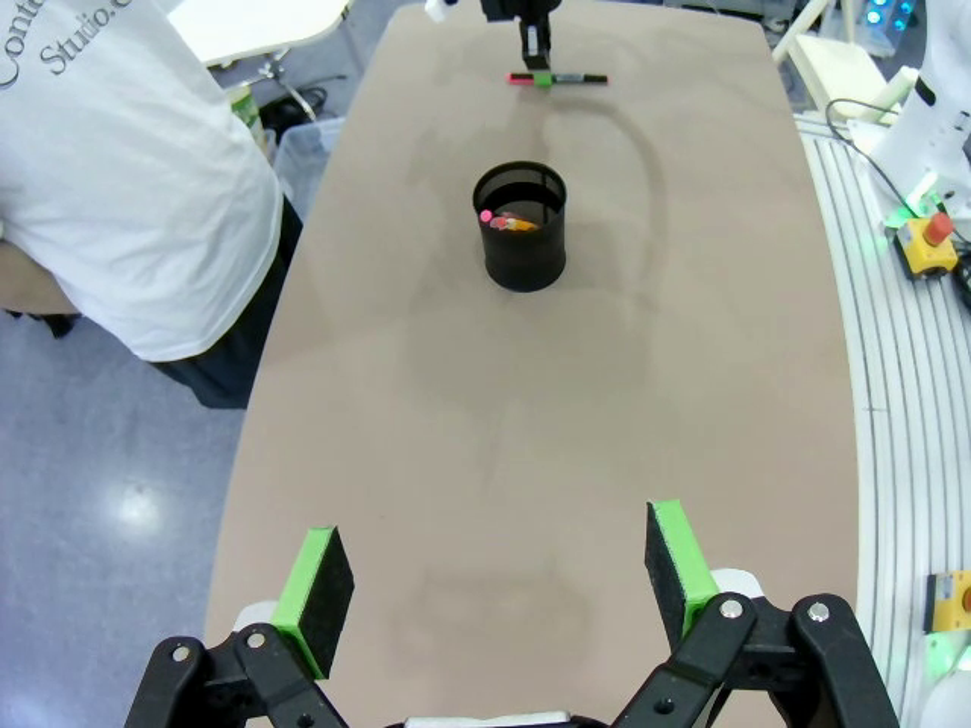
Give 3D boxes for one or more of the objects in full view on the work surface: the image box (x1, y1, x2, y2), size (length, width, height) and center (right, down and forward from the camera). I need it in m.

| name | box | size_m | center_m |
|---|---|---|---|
| black mesh pen holder | [473, 161, 566, 293] | [0.094, 0.079, 0.110] | [0.033, -0.130, 0.506] |

